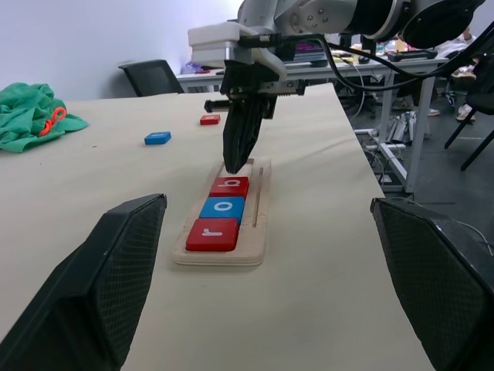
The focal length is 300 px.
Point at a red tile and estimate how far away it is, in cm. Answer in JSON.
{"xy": [209, 120], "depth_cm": 48.7}
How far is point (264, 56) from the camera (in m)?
0.250
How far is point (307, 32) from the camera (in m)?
0.283
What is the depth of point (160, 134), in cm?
44.4
